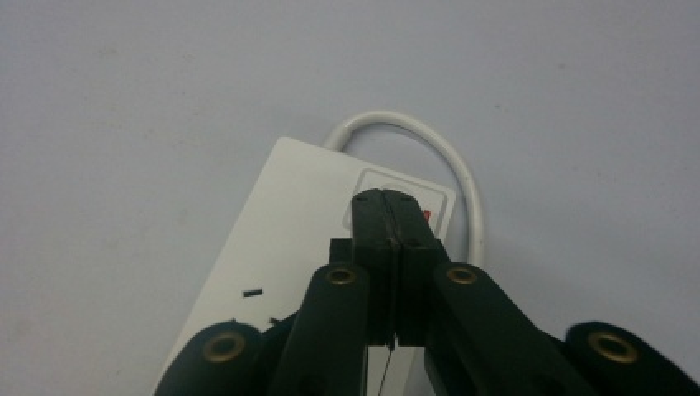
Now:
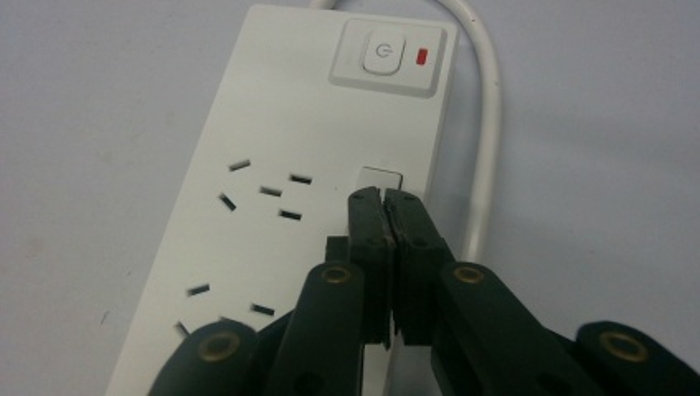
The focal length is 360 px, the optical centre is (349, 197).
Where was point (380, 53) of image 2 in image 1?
hidden
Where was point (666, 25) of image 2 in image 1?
[615, 206]
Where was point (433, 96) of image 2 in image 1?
hidden
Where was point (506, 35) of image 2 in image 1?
[492, 190]
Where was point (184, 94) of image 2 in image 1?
[199, 193]
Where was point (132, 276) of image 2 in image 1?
[122, 374]
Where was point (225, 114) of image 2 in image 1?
[244, 238]
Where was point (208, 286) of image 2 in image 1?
out of view
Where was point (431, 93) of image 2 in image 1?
hidden
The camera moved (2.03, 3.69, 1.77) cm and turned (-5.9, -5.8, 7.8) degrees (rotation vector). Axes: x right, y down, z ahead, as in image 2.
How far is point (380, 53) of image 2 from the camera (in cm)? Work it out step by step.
Match in image 1: hidden, so can't triangulate
Depth by eye ≈ 12.8 cm
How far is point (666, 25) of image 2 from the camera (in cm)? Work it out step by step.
Match in image 1: (615, 206)
Lens distortion: small
Corrected for the turn = (615, 206) rotated by (5.9, 5.8, -7.8) degrees = (675, 126)
Disparity in y = 126 − 25 = 101 px
Pixels from centre = 126 − 197 = -71 px
Depth = (focal length × move down − pixels from centre × move ahead) ÷ disparity = (360 × 3.69 − (-71) × 1.77) ÷ 101 = (1328.4 − (-125.67)) ÷ 101 = 1454.07 ÷ 101 = 14.4 cm
